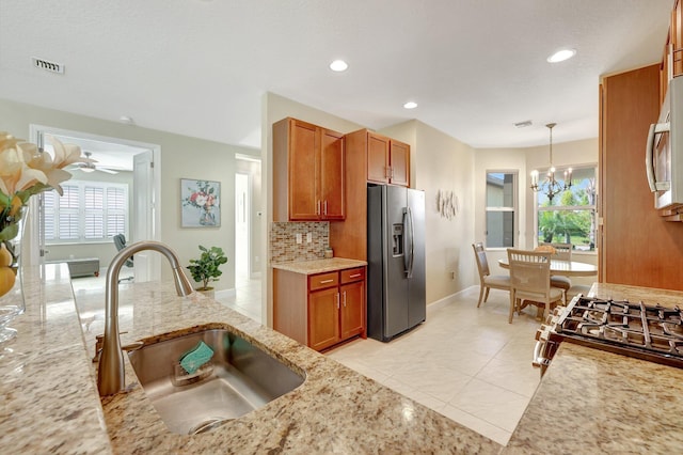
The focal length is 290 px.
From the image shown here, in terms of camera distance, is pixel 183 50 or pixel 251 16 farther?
pixel 183 50

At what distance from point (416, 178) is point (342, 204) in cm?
126

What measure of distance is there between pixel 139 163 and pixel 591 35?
221 inches

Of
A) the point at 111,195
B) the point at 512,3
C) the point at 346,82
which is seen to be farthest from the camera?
the point at 111,195

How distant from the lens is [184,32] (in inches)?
85.5

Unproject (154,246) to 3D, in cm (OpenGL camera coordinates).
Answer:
(-54, -5, -84)

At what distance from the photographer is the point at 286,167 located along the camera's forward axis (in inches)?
118

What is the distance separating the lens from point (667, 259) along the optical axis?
211 cm

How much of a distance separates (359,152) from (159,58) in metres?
2.04

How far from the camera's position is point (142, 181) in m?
4.48

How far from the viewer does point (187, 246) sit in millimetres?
4656

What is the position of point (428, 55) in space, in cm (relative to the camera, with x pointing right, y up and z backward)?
(74, 147, -249)

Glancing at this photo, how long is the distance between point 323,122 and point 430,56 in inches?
61.2

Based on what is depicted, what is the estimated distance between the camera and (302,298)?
2.77 meters

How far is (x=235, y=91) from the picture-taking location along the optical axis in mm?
3143

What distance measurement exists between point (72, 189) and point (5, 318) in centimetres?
887

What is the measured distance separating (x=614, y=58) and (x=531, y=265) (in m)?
2.19

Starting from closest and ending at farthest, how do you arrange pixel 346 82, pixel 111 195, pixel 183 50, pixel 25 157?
1. pixel 25 157
2. pixel 183 50
3. pixel 346 82
4. pixel 111 195

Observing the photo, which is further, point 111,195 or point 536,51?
point 111,195

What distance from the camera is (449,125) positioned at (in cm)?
432

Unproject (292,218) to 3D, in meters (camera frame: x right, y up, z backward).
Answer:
(-0.50, 0.09, -3.01)

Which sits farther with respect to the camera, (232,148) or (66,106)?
(232,148)

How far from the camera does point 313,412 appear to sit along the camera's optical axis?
64cm
